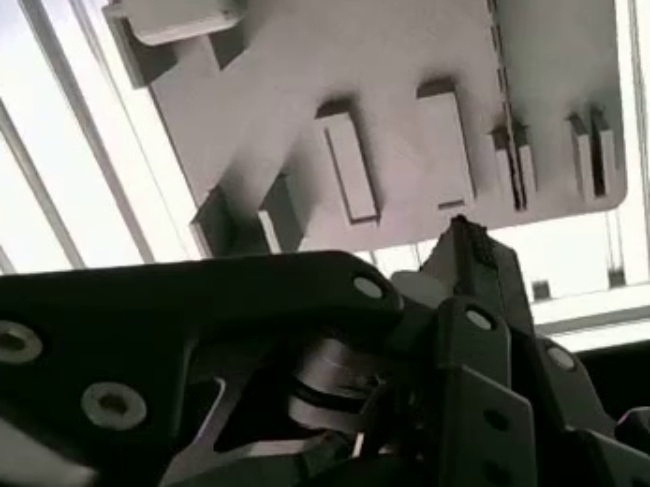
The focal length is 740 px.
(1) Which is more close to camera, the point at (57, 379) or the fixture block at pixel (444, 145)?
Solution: The point at (57, 379).
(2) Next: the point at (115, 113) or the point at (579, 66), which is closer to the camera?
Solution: The point at (579, 66).
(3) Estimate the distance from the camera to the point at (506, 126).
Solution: 33.0 centimetres.
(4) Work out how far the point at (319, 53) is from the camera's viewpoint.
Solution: 34.2 centimetres.
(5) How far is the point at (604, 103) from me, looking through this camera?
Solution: 33.0 centimetres.
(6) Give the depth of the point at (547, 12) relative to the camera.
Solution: 31.7 centimetres.
